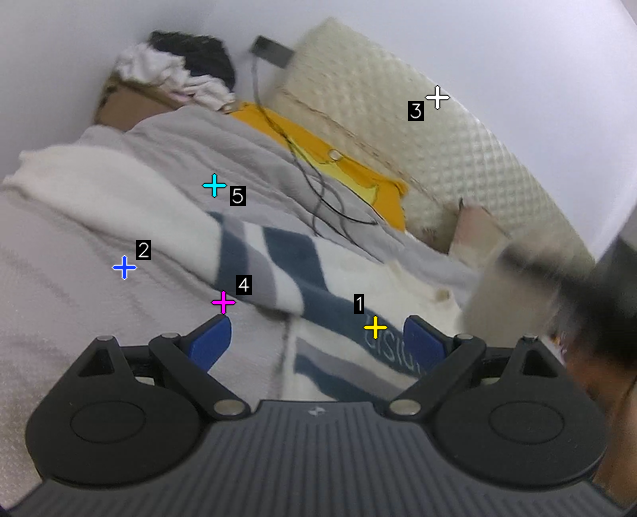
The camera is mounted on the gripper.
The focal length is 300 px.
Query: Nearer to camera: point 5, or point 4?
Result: Point 4
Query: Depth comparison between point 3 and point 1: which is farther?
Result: Point 3
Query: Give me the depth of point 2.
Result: 26.0 cm
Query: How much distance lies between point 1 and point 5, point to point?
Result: 34.4 cm
